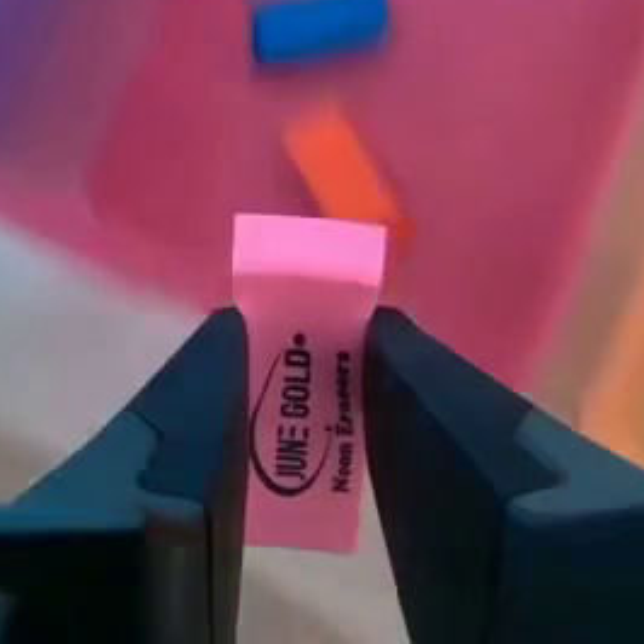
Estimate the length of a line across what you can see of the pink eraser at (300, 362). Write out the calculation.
Physical size ≈ 4.4 cm
Edge pixels: (286, 548), (311, 218)
Size in the image = √((311 − 286)² + (548 − 218)²) = 331 px
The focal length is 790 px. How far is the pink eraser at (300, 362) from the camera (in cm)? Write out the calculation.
Distance from the camera = focal length × physical size ÷ size in the image = 790 × 4.4 ÷ 331 = 10.5 cm
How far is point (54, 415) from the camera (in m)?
0.28
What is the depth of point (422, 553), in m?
0.08
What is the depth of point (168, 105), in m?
0.29
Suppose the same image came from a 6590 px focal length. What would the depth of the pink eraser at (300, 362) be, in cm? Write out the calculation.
Distance from the camera = focal length × physical size ÷ size in the image = 6590 × 4.4 ÷ 331 = 87.6 cm
